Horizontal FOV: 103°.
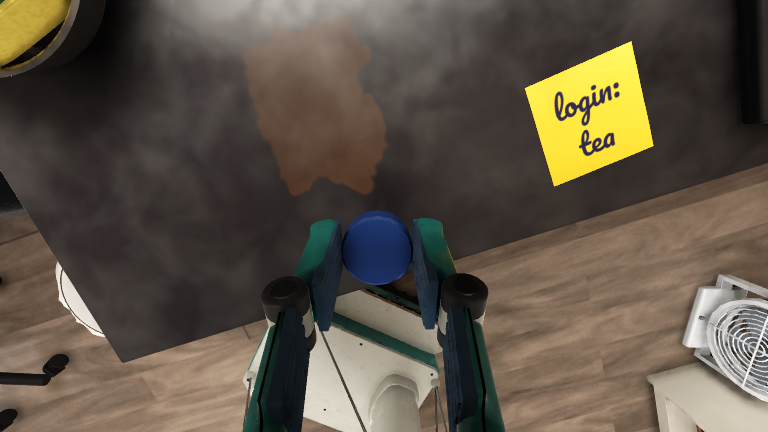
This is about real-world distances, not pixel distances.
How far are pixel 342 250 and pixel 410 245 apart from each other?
0.103 feet

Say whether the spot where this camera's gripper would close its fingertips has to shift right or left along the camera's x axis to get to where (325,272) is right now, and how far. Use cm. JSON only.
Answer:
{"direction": "left", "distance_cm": 1.8}

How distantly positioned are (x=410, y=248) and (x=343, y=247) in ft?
0.10

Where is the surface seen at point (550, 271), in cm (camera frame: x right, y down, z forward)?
(58.5, 19.5, 107.7)

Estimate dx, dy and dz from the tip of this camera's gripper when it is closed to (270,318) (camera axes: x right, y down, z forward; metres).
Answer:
(-0.033, 0.014, -0.038)

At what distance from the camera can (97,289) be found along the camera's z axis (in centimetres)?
23.0

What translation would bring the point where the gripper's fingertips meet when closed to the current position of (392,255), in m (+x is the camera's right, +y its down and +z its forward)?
(0.007, -0.001, 0.006)

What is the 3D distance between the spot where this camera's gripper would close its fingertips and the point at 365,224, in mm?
16

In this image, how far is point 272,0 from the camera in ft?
0.61

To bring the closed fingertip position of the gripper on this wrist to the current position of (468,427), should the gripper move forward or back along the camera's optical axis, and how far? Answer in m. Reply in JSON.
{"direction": "back", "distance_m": 0.065}

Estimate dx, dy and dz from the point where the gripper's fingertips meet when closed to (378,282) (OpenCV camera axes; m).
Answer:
(0.001, 0.012, 0.010)

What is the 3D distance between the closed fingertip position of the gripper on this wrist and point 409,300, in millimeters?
996

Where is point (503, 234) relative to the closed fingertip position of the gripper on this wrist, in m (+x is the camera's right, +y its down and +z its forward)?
(0.090, -0.005, 0.088)

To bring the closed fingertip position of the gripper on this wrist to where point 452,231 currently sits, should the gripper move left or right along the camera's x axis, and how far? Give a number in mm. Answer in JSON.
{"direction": "right", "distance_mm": 53}

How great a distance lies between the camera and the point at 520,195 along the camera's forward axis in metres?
0.22

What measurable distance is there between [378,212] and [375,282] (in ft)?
0.11

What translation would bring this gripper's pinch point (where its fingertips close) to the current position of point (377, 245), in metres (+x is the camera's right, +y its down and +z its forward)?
(0.000, -0.005, 0.005)

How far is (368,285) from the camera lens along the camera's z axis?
0.760 feet

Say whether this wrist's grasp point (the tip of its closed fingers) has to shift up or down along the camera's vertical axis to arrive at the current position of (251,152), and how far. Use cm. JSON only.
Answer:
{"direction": "up", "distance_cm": 6.2}

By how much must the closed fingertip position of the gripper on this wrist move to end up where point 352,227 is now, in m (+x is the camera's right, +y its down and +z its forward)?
(-0.011, -0.014, 0.004)
